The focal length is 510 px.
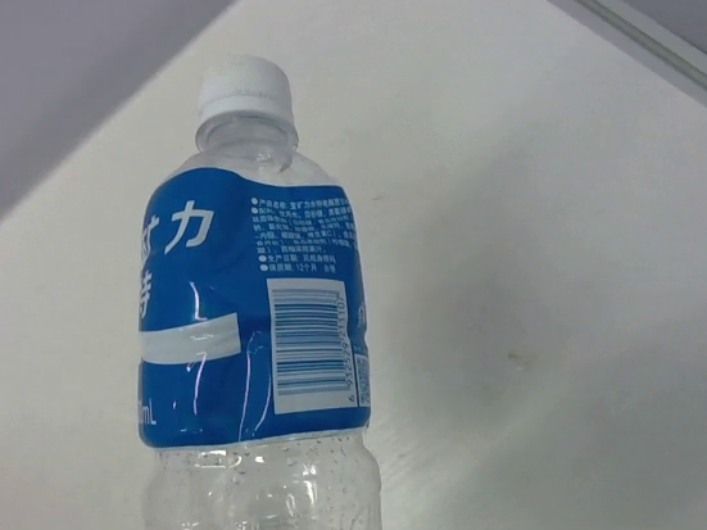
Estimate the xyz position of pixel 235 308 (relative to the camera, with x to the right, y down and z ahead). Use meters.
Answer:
(-0.026, 0.010, 0.111)

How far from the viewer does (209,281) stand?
111 millimetres

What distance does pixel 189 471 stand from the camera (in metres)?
0.113

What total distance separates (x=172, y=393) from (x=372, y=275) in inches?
9.06

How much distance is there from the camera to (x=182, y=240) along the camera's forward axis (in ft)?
0.376

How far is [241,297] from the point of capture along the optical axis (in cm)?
11.2

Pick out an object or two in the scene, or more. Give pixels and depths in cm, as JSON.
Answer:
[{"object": "blue-wrapped bottle", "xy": [254, 322], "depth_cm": 11.2}]

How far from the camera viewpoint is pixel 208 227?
0.376 feet

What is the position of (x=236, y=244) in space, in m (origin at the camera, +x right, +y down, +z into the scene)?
(-0.027, -0.005, 0.115)

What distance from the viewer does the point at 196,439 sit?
0.352 ft

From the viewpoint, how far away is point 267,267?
0.116 m

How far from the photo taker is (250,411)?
0.109 m
